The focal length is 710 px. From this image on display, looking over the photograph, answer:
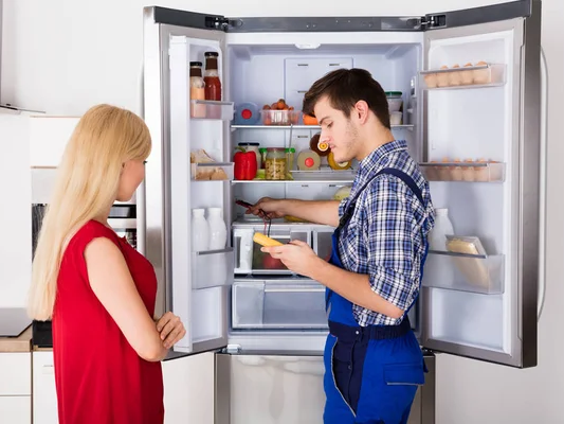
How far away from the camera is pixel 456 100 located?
2.59 metres

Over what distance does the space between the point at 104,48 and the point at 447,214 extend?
5.57 feet

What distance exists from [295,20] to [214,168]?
0.60 m

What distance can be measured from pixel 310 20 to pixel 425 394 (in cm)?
143

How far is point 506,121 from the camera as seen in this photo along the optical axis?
2.40 m

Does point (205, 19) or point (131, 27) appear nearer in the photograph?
point (205, 19)

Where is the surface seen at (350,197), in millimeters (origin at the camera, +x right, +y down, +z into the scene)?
(195, -41, 2011)

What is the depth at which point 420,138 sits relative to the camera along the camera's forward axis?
2.59 metres

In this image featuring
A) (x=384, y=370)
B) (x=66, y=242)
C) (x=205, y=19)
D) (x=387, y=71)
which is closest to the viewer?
(x=66, y=242)

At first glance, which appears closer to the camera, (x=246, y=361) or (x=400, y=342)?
(x=400, y=342)

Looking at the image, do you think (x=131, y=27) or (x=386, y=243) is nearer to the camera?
(x=386, y=243)

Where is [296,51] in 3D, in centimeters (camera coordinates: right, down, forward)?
(6, -65, 288)

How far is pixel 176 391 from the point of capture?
3136 mm

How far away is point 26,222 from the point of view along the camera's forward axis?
10.5 ft

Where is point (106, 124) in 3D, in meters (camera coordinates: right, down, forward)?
(-0.40, -0.20, 1.60)

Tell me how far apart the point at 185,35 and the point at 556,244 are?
1974mm

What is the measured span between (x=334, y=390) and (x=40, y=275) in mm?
951

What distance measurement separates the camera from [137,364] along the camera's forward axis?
5.38 feet

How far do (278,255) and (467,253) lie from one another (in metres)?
0.78

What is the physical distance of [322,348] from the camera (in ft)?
8.95

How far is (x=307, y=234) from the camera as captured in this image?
285 centimetres

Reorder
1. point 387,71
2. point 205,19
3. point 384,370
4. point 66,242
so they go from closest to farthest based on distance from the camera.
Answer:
point 66,242, point 384,370, point 205,19, point 387,71

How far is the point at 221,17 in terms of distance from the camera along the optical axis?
2.47 meters
